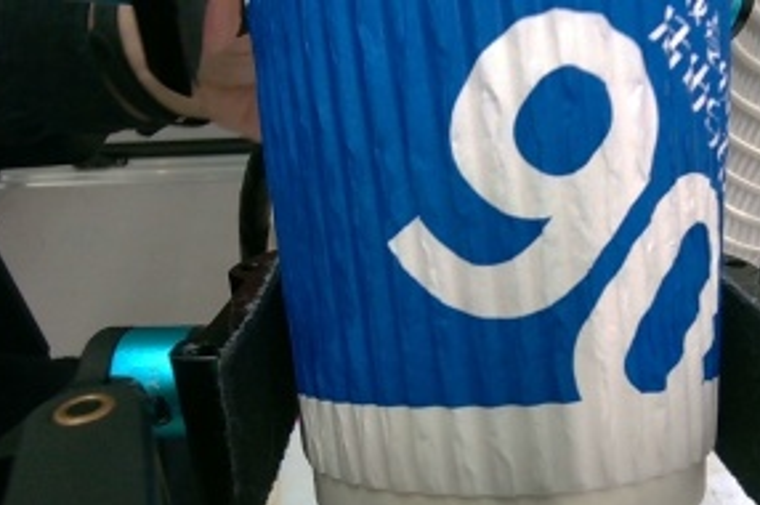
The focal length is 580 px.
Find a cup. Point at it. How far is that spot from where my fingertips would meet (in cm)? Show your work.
Where the fingertips would meet: pixel (487, 351), depth ≈ 11.2 cm
Cup: pixel (503, 251), depth ≈ 7.0 cm
Forward = object depth − fingertip depth = 7.0 − 11.2 = -4.2 cm
Right of the fingertips ≈ -0.1 cm
Down from the fingertips ≈ -1.5 cm
Total distance = √(forward² + right² + down²) = √((-4.2)² + (-0.1)² + (-1.5)²) = 4.5 cm
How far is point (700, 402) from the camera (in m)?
0.082
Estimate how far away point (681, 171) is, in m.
0.073
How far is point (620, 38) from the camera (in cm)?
6.6
